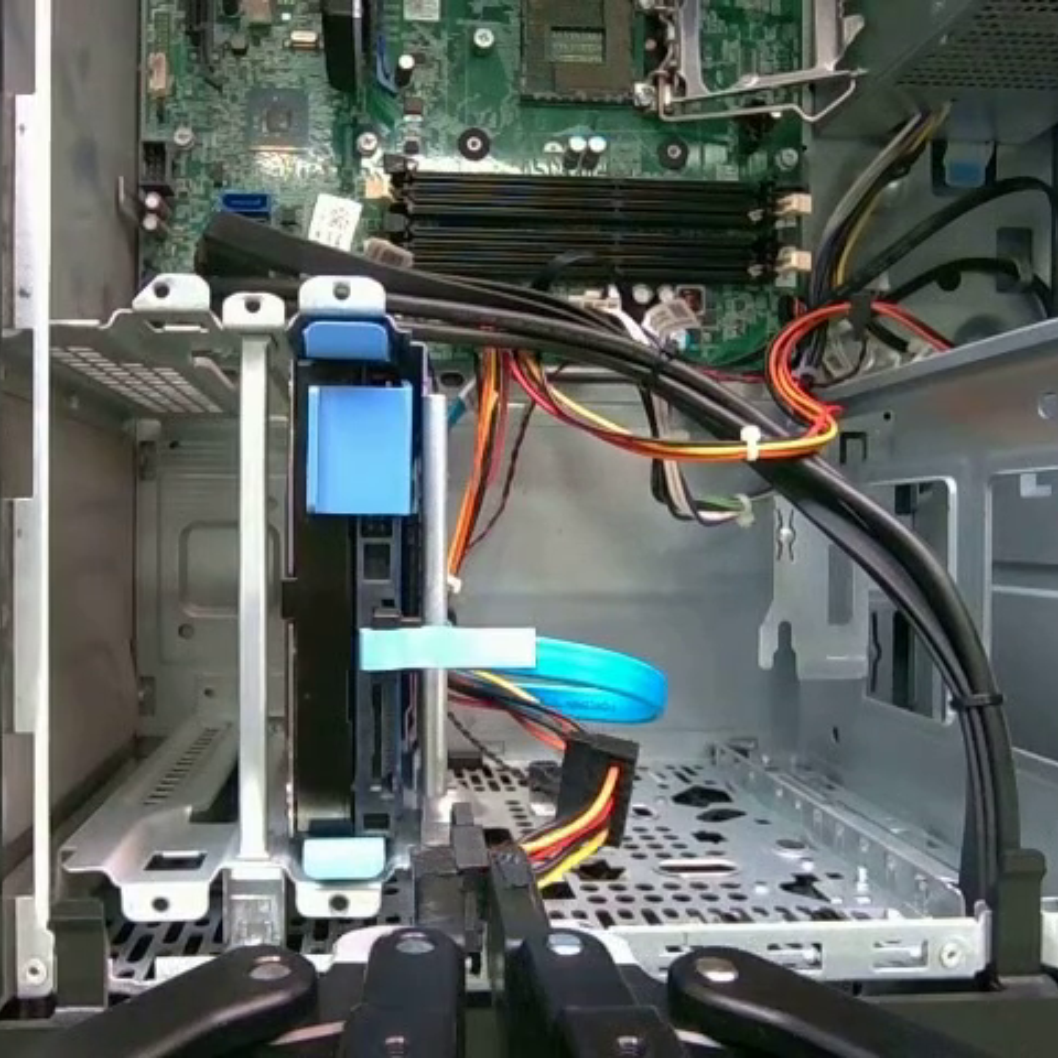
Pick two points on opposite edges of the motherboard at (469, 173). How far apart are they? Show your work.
Physical size ≈ 23.7 cm
Endpoints: (141, 158), (795, 188)
Size in pixels = √((795 - 141)² + (188 - 158)²) = 655 px
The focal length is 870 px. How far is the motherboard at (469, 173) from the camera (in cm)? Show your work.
Depth = focal length × physical size / size in pixels = 870 × 23.7 / 655 = 31.5 cm
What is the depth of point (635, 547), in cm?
34.3
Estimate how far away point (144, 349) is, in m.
0.200
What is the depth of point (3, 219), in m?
0.160
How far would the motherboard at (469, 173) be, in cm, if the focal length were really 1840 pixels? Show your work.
Depth = focal length × physical size / size in pixels = 1840 × 23.7 / 655 = 66.6 cm
